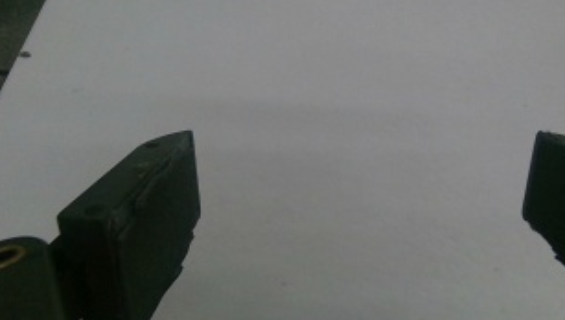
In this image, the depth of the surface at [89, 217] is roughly 6.7 cm.
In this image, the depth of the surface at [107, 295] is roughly 6.9 cm.
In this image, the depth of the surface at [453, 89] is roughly 20.1 cm.
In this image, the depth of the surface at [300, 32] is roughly 21.6 cm.
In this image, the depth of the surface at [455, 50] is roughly 21.8 cm.
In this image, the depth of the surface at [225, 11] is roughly 22.0 cm.
